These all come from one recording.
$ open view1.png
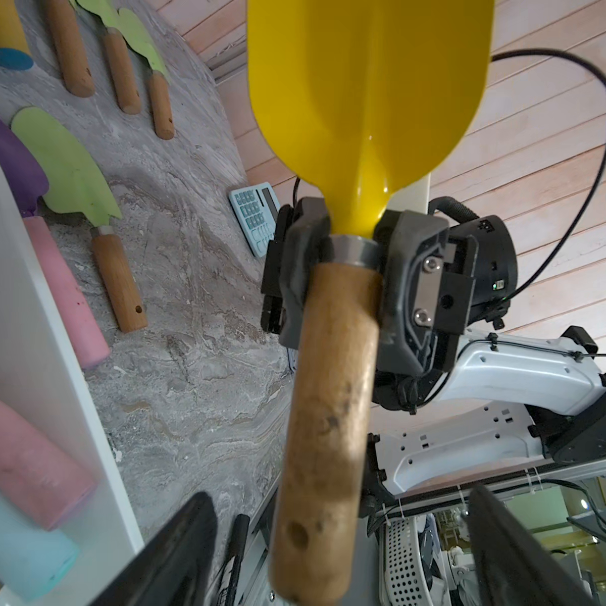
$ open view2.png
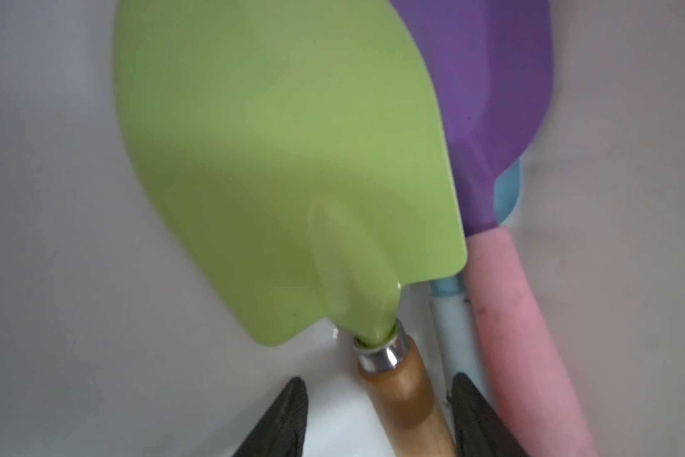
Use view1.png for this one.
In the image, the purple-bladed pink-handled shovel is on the left.
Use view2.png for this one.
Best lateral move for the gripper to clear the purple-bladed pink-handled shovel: left.
